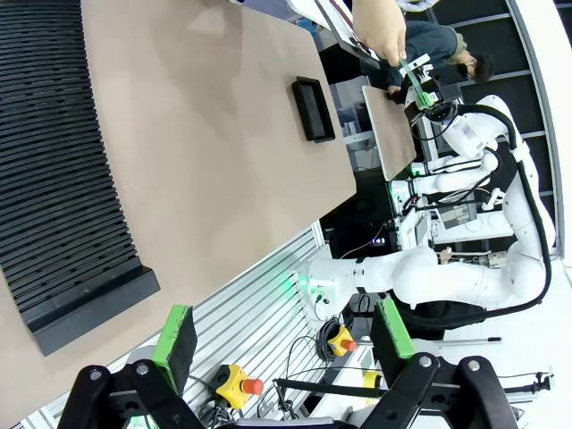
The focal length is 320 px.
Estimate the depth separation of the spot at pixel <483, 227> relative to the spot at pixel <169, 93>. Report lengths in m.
3.21
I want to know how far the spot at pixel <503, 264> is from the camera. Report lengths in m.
4.06
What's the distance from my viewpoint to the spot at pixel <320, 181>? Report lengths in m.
0.88
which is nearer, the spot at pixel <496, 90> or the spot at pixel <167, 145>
spot at pixel <167, 145>
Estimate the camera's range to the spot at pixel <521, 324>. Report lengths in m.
2.97
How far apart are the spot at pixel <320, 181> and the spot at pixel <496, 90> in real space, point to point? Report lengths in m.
4.28
